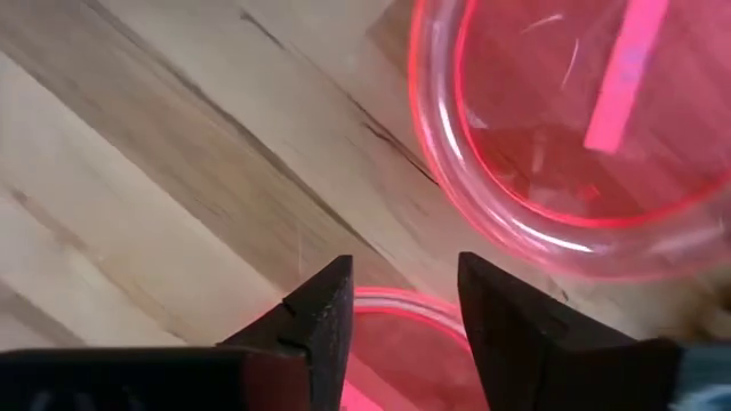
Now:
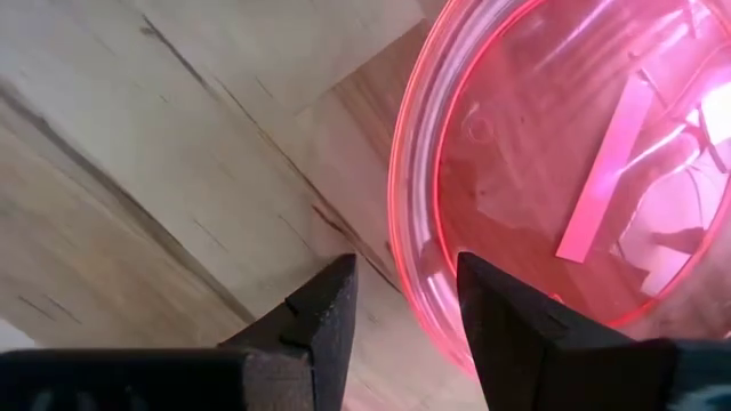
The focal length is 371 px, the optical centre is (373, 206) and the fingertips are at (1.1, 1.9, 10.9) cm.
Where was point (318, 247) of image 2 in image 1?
[372, 154]
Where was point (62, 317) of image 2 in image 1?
[222, 214]
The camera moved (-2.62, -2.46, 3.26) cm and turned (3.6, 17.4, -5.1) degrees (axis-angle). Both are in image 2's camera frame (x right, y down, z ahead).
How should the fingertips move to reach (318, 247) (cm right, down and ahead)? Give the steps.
Match in image 1: (372, 154)
Lens distortion: small
Without the rotation = (372, 154) rotated by (-3.6, -17.4, 5.1) degrees = (260, 171)
Shift in y = 171 - 247 = -76 px
Pixels from centre = 171 - 206 = -35 px
Depth = (focal length * move down - pixels from centre * move ahead) / shift = (371 * (-2.46) - (-35) * 3.26) / (-76) = (-912.66 - (-114.1)) / (-76) = -798.56 / (-76) = 10.5 cm
Right of the camera = (x - centre x) * depth / focal length = (318 - 373) * 10.5 / 371 = -1.6 cm
Down from the camera = (y - centre y) * depth / focal length = (247 - 206) * 10.5 / 371 = 1.2 cm
From the fingertips = (right, down, depth) - fingertips = (-1.6, 1.2, 10.5) - (1.1, 1.9, 10.9) = (-2.7, -0.7, -0.4) cm
Between the fingers? maybe
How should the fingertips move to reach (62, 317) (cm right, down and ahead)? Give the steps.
Match in image 1: (222, 214)
Lens distortion: small
Without the rotation = (222, 214) rotated by (-3.6, -17.4, 5.1) degrees = (65, 220)
Shift in y = 220 - 317 = -97 px
Pixels from centre = 220 - 206 = 14 px
Depth = (focal length * move down - pixels from centre * move ahead) / shift = (371 * (-2.46) - 14 * 3.26) / (-97) = (-912.66 - 45.64) / (-97) = -958.3 / (-97) = 9.9 cm
Right of the camera = (x - centre x) * depth / focal length = (62 - 373) * 9.9 / 371 = -8.3 cm
Down from the camera = (y - centre y) * depth / focal length = (317 - 206) * 9.9 / 371 = 3.0 cm
From the fingertips = (right, down, depth) - fingertips = (-8.3, 3.0, 9.9) - (1.1, 1.9, 10.9) = (-9.4, 1.1, -1.0) cm
Between the fingers? no
